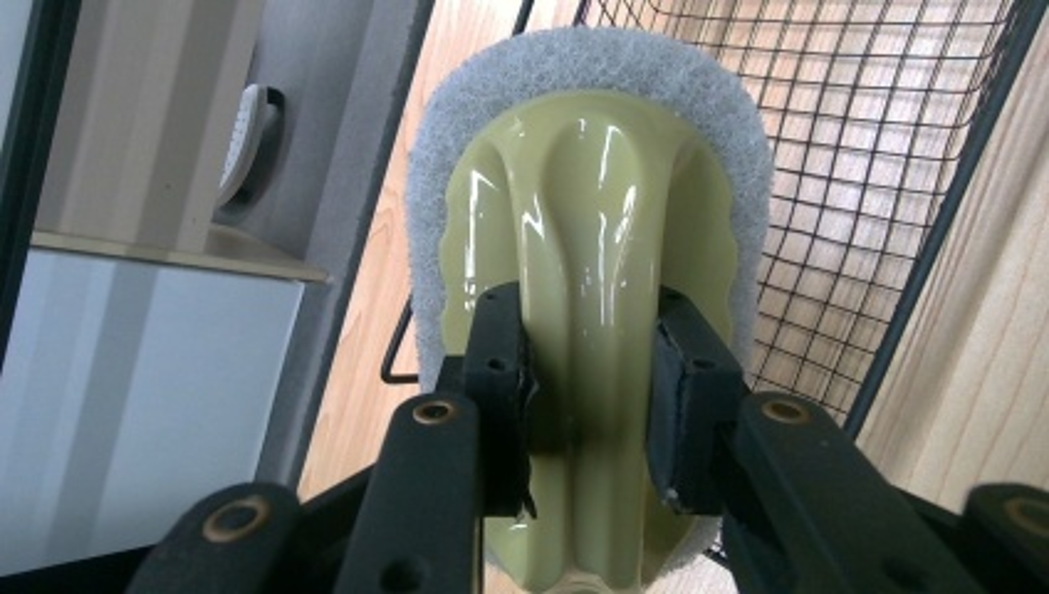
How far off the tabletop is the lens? 255 millimeters
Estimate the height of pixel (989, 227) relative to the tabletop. 0 millimeters
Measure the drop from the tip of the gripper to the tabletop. 158 millimeters
